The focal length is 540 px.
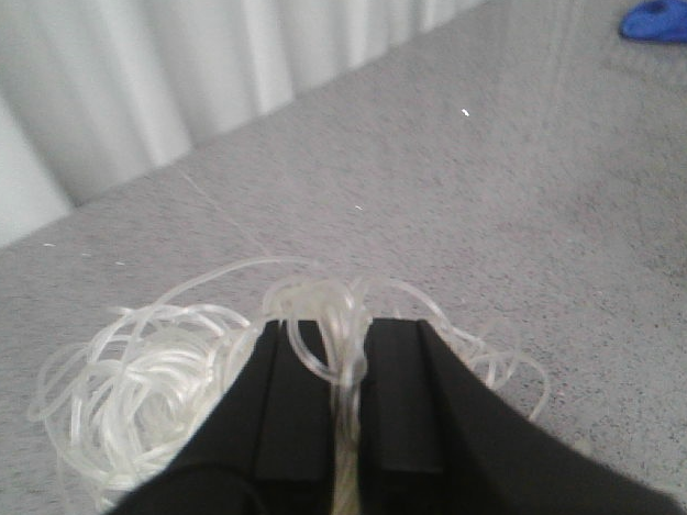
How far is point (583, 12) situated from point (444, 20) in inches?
7.07

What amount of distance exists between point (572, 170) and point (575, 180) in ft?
0.046

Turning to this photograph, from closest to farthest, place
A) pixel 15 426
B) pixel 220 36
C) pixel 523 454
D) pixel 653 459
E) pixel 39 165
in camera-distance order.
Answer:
pixel 523 454 < pixel 653 459 < pixel 15 426 < pixel 39 165 < pixel 220 36

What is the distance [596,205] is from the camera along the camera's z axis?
458 millimetres

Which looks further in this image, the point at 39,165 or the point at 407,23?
the point at 407,23

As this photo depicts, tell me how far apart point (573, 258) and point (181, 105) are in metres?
0.392

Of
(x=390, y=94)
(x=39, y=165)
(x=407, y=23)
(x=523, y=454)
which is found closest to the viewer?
(x=523, y=454)

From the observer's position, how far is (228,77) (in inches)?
21.98

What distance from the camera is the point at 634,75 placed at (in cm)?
58.7

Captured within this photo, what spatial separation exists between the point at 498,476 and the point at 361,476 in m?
0.031

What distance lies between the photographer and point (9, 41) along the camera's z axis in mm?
423

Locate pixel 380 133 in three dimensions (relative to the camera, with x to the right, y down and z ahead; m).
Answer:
(0.039, -0.129, 0.556)

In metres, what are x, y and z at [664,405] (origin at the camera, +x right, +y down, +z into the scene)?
(0.198, 0.091, 0.338)

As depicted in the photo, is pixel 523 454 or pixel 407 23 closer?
pixel 523 454

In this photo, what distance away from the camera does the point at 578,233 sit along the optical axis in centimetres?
43.9

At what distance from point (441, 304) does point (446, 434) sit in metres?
0.326

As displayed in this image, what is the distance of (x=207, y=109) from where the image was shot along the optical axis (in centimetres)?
56.6

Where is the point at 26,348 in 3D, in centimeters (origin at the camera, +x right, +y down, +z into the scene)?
(-23.5, 6.7, 41.0)

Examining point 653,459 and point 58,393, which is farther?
point 58,393

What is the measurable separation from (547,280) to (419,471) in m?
0.362

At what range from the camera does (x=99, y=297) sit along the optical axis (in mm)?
438

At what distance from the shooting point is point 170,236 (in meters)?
0.478

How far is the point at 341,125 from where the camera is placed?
22.51 inches
